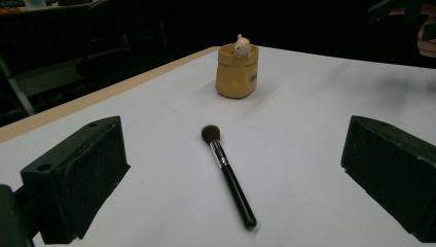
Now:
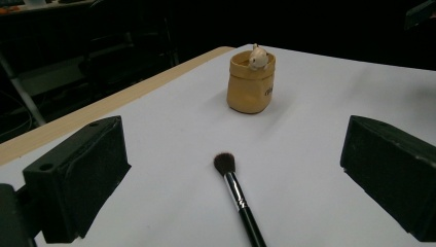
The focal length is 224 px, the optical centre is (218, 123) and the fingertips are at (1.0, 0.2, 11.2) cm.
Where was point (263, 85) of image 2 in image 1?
[248, 72]
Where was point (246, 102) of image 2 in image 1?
[232, 87]
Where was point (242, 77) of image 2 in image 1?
[228, 64]
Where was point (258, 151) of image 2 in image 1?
[242, 127]
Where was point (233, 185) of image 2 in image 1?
[218, 150]
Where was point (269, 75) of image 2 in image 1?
[253, 63]
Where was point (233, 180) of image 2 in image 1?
[218, 146]
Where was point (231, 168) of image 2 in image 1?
[216, 137]
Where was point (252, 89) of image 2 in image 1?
[237, 75]
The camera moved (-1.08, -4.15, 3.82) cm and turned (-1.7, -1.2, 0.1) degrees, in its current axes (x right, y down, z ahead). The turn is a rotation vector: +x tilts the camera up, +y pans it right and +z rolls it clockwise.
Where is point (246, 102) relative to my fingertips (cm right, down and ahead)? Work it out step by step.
In image 1: (232, 87)
Lens distortion: small
Corrected for the turn = (232, 87) rotated by (1.7, 1.2, -0.1) degrees = (237, 80)
Shift in y = 80 - 102 = -22 px
Pixels from centre = 80 - 123 = -43 px
Depth = (focal length × move down - pixels from centre × move ahead) / shift = (224 × (-4.15) - (-43) × 3.82) / (-22) = (-929.6 - (-164.26)) / (-22) = -765.34 / (-22) = 34.8 cm
Right of the camera = (x - centre x) × depth / focal length = (246 - 218) × 34.8 / 224 = 4.3 cm
Down from the camera = (y - centre y) × depth / focal length = (102 - 123) × 34.8 / 224 = -3.3 cm
From the fingertips = (right, down, depth) - fingertips = (4.3, -3.3, 34.8) - (1.0, 0.2, 11.2) = (3.3, -3.5, 23.6) cm
Between the fingers? no
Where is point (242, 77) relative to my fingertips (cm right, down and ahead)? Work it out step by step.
In image 1: (228, 64)
Lens distortion: small
Corrected for the turn = (228, 64) rotated by (1.7, 1.2, -0.1) degrees = (233, 57)
Shift in y = 57 - 77 = -20 px
Pixels from centre = 57 - 123 = -66 px
Depth = (focal length × move down - pixels from centre × move ahead) / shift = (224 × (-4.15) - (-66) × 3.82) / (-20) = (-929.6 - (-252.12)) / (-20) = -677.48 / (-20) = 33.9 cm
Right of the camera = (x - centre x) × depth / focal length = (242 - 218) × 33.9 / 224 = 3.6 cm
Down from the camera = (y - centre y) × depth / focal length = (77 - 123) × 33.9 / 224 = -7.0 cm
From the fingertips = (right, down, depth) - fingertips = (3.6, -7.0, 33.9) - (1.0, 0.2, 11.2) = (2.6, -7.2, 22.7) cm
Between the fingers? no
